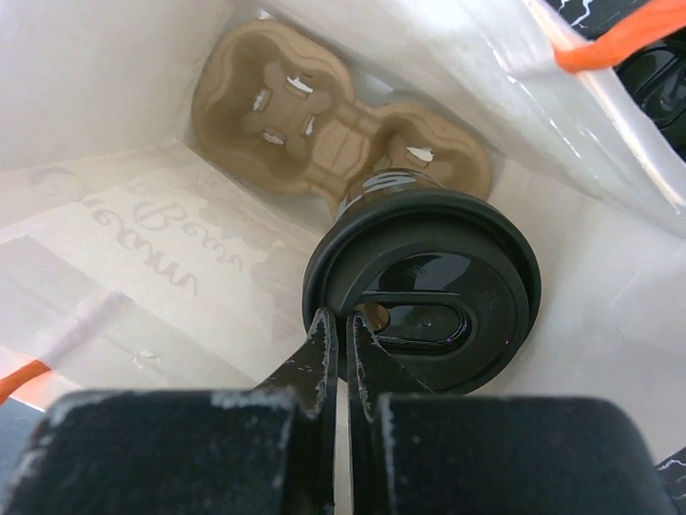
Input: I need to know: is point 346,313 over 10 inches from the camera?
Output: No
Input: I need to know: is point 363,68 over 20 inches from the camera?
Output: No
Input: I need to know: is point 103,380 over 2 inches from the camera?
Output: Yes
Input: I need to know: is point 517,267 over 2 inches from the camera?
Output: Yes
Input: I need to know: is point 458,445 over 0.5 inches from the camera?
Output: Yes
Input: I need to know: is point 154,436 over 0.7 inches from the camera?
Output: Yes
